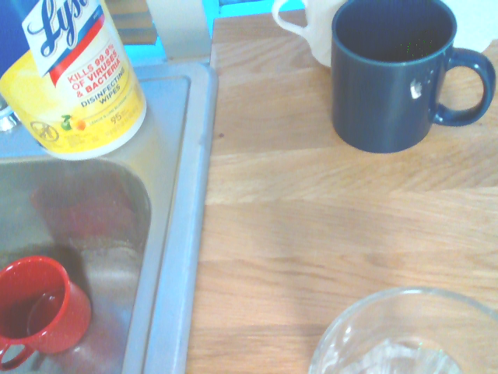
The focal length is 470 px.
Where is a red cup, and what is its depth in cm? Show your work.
Location: (45, 311)
Opposite edges: (45, 257), (45, 353)
Size in pixels = 353 - 257 = 96 px
Physical size ≈ 9.6 cm
Depth = focal length · physical size / size in pixels = 470 · 9.6 / 96 = 47.0 cm
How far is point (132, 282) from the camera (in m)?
0.515
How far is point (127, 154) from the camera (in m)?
0.404
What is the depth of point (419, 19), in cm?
36.3
